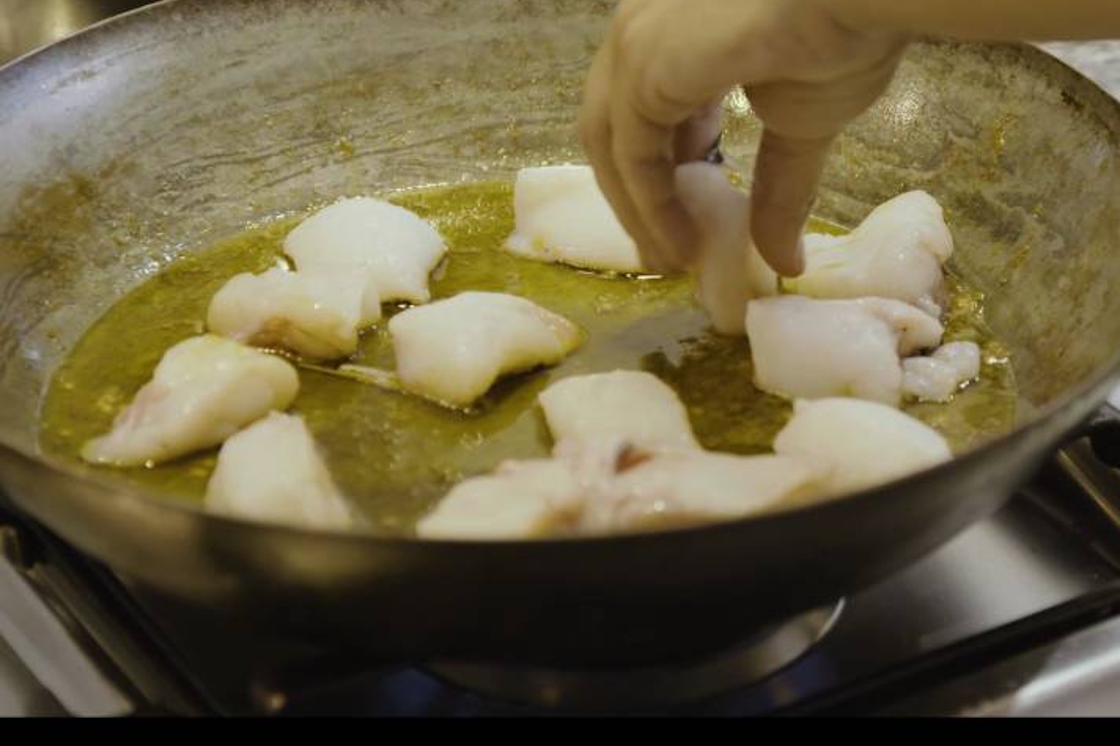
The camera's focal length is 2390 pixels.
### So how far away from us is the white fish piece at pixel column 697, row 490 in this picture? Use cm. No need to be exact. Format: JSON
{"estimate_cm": 64}

